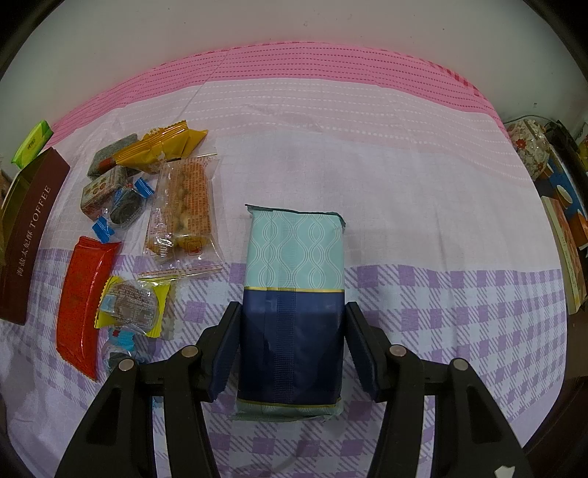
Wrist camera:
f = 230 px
How wide is the teal-and-navy pack @ (x=290, y=372) where the fingers would close on it? A rough figure will do. Tell me briefly.
=> roughly 0.05 m
What depth would a depth sensor at the camera report for the teal-and-navy pack @ (x=290, y=372)? A rough figure will do. Tell me briefly.
=> 0.10 m.
